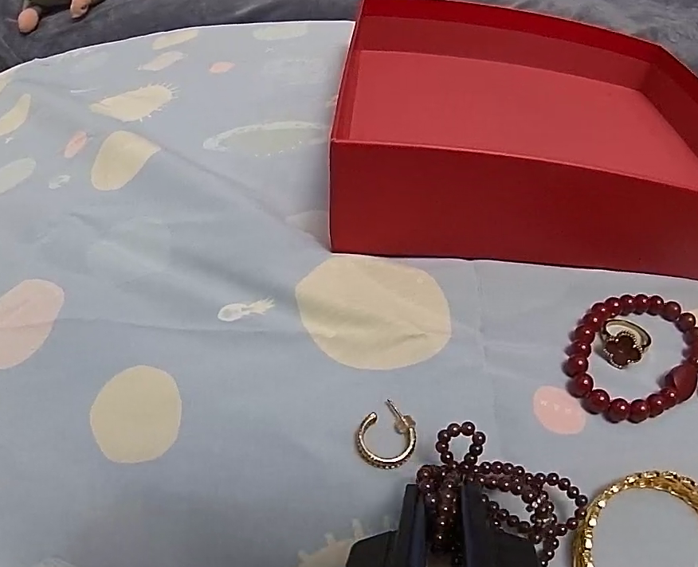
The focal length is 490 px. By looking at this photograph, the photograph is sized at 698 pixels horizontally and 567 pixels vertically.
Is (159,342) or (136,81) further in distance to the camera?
(136,81)

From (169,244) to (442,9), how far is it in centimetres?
26.4

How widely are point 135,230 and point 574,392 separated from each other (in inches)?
7.37

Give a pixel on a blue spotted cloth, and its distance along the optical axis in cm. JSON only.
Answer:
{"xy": [121, 330], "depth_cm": 16.6}

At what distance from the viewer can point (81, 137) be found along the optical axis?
26.5 centimetres

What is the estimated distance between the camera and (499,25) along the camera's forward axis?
0.326 meters

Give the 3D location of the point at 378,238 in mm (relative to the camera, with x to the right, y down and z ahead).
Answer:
(11, -17, 181)

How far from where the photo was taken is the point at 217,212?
20.5cm

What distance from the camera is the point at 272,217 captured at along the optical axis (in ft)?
0.658

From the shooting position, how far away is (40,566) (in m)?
0.106

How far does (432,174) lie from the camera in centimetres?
16.0

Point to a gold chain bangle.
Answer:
(660, 545)

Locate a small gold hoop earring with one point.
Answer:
(386, 440)

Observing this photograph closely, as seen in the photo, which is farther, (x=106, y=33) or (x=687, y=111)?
(x=106, y=33)

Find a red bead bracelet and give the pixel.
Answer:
(637,353)

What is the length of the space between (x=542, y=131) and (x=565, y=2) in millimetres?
701

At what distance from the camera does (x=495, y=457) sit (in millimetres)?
131

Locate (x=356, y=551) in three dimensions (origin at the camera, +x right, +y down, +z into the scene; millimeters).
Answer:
(0, 54, 90)

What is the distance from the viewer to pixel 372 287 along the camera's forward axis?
0.176m

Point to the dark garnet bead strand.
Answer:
[505, 498]

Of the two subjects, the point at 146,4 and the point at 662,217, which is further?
the point at 146,4

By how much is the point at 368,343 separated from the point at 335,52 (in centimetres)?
27.6
